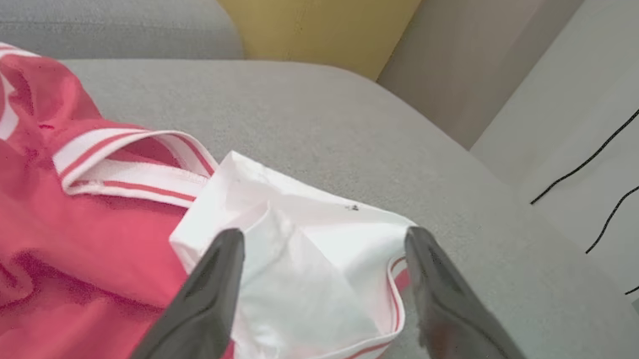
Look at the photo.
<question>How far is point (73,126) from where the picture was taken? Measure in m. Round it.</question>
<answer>Approximately 0.20 m</answer>
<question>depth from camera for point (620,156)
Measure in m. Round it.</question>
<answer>Approximately 0.86 m</answer>
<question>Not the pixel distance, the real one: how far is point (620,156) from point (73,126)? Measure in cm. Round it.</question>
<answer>Approximately 100 cm</answer>
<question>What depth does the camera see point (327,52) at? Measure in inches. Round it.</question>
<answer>Approximately 27 in</answer>
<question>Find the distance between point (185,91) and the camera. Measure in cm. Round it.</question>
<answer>Approximately 35 cm</answer>
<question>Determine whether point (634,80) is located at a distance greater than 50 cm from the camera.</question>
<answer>Yep</answer>
